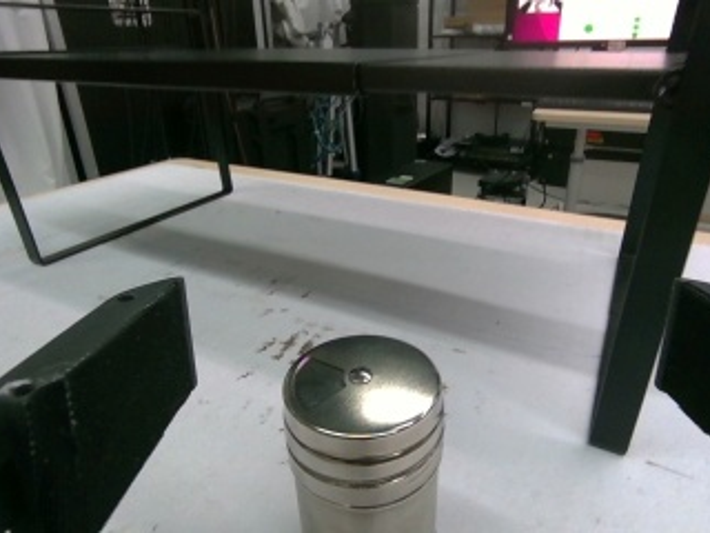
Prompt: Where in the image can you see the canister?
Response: (x=364, y=434)

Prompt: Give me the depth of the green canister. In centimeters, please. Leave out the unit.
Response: not in frame

